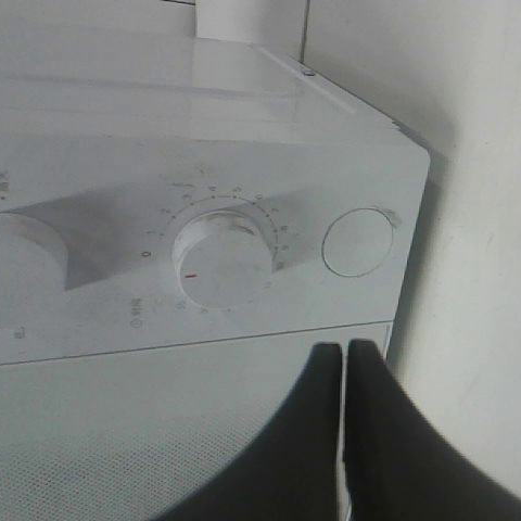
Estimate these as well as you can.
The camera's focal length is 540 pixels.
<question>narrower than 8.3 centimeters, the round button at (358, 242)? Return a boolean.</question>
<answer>true</answer>
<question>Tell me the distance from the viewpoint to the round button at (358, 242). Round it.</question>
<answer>25 centimeters</answer>
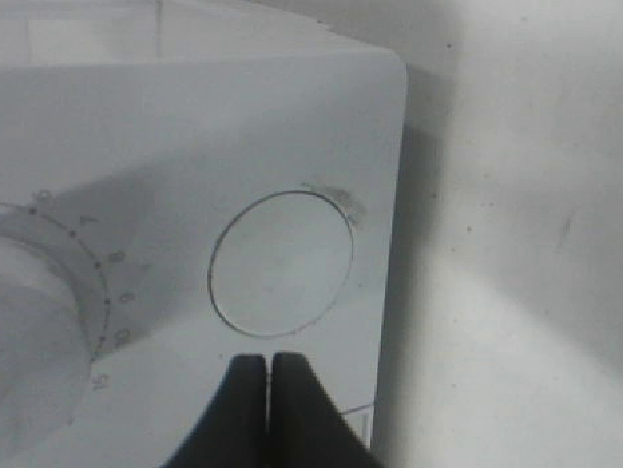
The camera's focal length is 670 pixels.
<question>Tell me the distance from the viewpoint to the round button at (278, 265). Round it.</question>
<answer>15 centimeters</answer>
